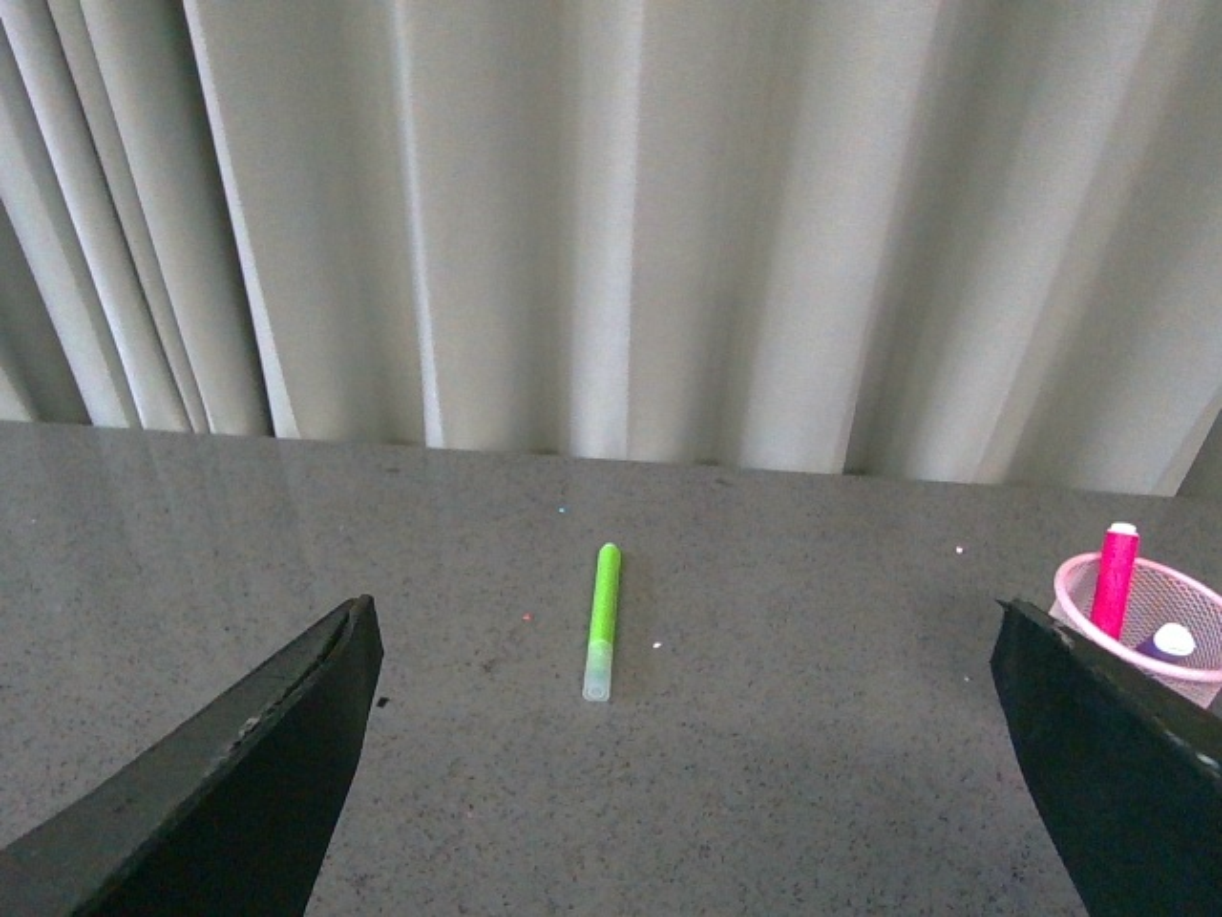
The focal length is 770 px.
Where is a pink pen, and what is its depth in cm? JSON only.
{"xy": [1117, 554], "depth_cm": 39.8}
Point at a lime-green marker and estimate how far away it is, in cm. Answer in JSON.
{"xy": [596, 688], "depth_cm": 44.4}
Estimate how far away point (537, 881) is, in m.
0.35
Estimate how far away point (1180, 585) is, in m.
0.43
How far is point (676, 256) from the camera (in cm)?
58.7
